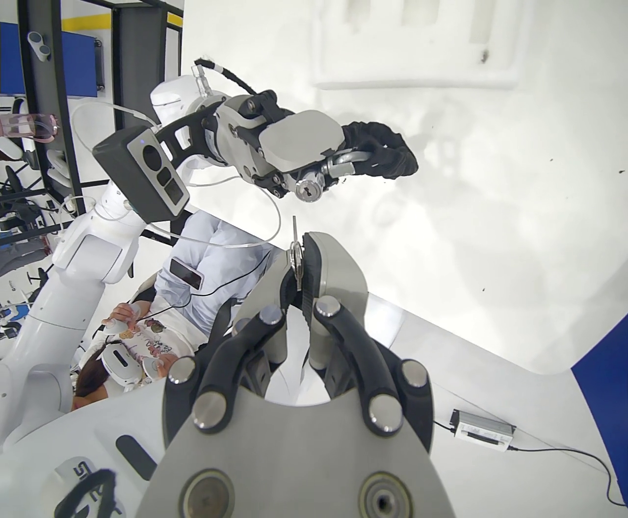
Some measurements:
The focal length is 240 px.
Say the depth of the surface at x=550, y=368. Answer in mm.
391

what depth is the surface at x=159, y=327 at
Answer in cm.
83.9

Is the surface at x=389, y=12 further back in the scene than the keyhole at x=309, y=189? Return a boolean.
True

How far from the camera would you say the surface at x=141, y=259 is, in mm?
2288

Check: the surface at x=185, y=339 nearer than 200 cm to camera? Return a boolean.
True

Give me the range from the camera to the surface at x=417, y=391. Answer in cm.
6.5

